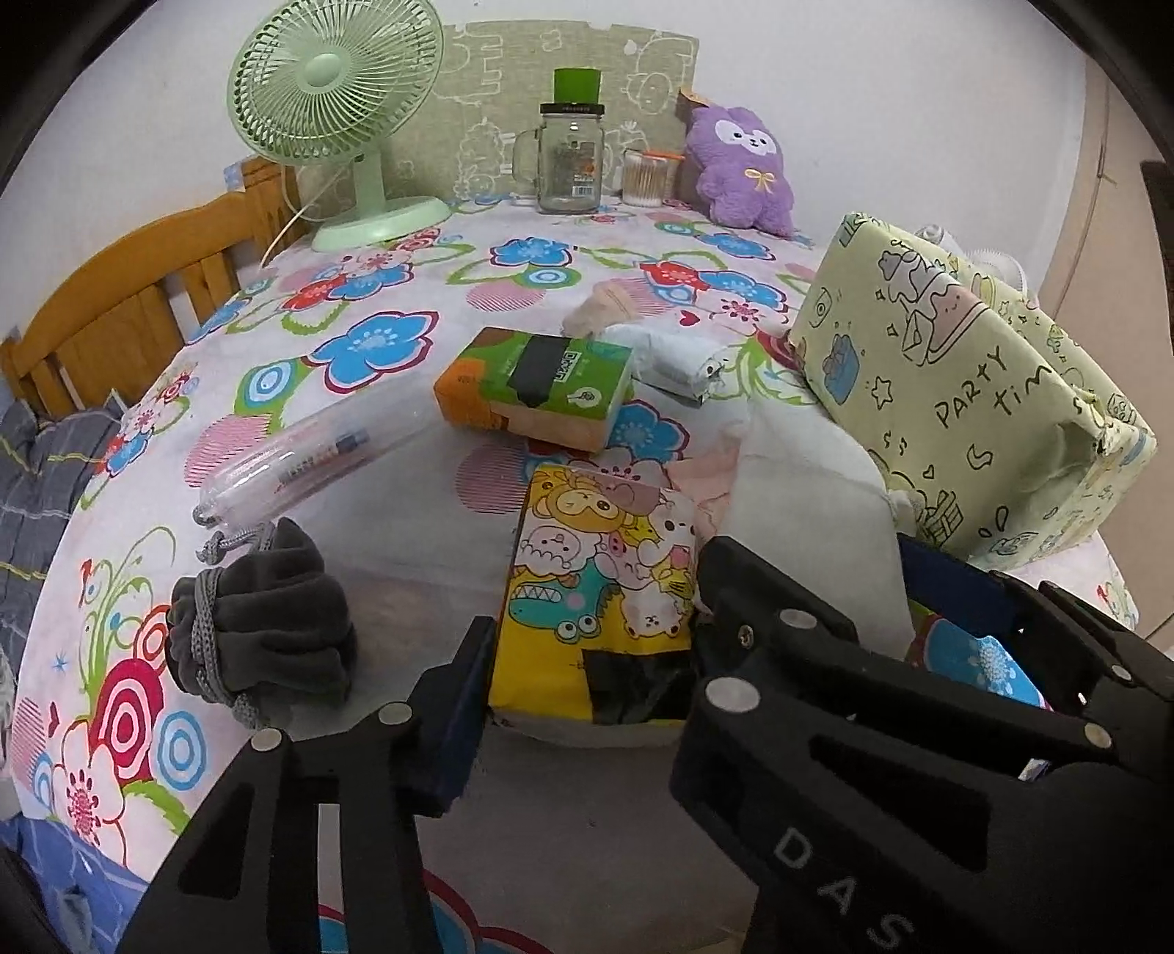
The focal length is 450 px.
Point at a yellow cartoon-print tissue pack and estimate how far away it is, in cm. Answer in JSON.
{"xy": [593, 641], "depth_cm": 10.1}
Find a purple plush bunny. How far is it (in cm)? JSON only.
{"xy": [739, 157], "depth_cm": 41.2}
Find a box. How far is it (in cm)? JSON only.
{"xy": [552, 389], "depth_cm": 16.4}
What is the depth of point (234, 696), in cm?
8.6
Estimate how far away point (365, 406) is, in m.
0.166
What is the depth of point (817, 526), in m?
0.117
